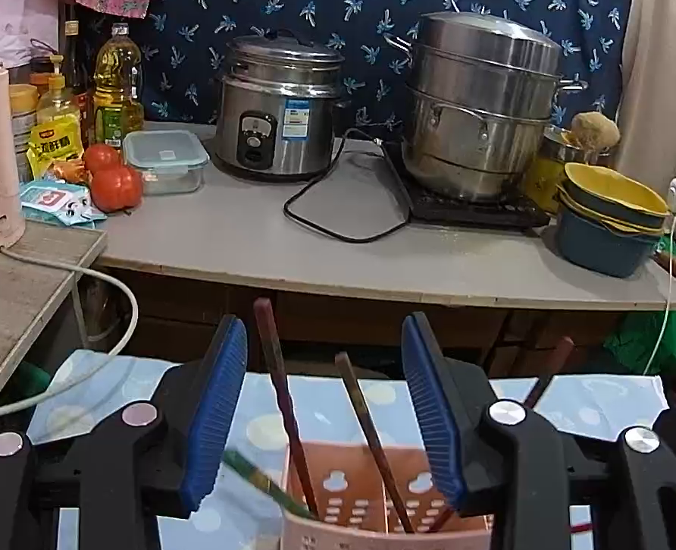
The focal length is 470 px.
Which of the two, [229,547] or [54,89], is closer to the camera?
[229,547]

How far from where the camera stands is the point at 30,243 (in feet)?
1.756

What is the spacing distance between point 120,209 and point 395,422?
0.537m

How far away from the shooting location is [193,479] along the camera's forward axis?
0.235 ft

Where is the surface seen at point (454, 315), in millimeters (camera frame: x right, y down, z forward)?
(205, 75, 808)

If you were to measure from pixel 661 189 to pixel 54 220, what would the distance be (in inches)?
53.66

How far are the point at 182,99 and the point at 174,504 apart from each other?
1.197 meters

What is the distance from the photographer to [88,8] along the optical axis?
0.816m

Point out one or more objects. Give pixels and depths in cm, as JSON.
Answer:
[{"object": "pink slotted basket", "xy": [383, 545], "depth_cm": 23.5}]

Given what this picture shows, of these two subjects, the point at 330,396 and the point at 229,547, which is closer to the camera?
the point at 229,547

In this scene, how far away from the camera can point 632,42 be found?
856mm

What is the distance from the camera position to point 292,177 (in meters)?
0.888

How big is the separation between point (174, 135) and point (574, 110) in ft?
3.060

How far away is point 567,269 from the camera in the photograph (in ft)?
2.485

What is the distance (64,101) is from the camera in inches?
27.04

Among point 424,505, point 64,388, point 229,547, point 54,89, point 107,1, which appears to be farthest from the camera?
point 107,1

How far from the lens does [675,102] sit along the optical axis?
2.904 feet

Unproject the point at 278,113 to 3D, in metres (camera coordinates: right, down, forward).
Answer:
(-0.107, -0.287, 0.795)
